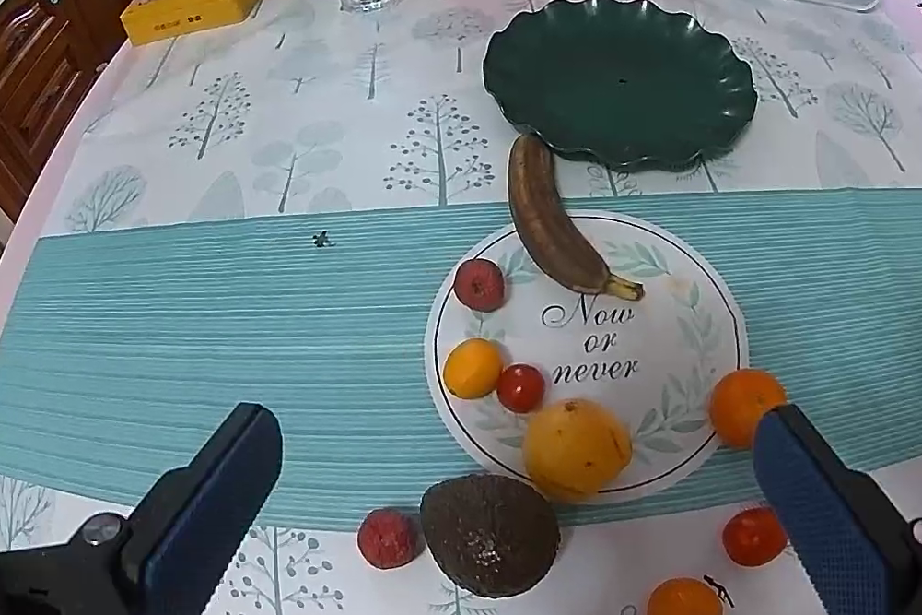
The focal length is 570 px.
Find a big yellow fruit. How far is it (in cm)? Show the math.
Location: (577, 446)
Opposite edges: (531, 479), (613, 415)
Size in pixels = sqrt((613 - 531)^2 + (479 - 415)^2) = 104 px
Real size: about 5.2 cm
Distance = focal length * real size / size in pixels = 570 * 5.2 / 104 = 28.5 cm
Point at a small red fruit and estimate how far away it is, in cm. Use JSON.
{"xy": [388, 542], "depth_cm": 25.2}
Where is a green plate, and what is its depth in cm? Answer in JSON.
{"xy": [618, 84], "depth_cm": 48.6}
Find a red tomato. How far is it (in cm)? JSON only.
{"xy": [752, 538], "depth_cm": 24.7}
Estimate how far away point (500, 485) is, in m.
0.252
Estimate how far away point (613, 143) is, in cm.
43.5
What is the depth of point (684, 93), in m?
0.477
